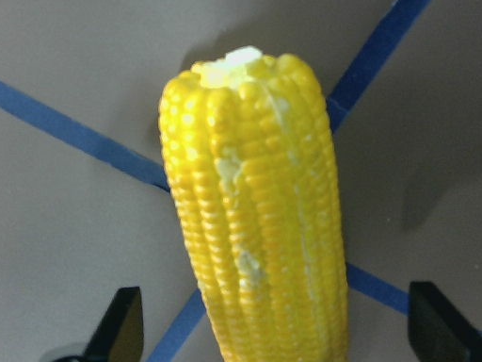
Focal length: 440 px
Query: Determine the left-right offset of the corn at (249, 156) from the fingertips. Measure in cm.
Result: 0.9 centimetres left
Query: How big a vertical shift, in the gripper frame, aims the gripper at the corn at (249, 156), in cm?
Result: 5.7 centimetres up
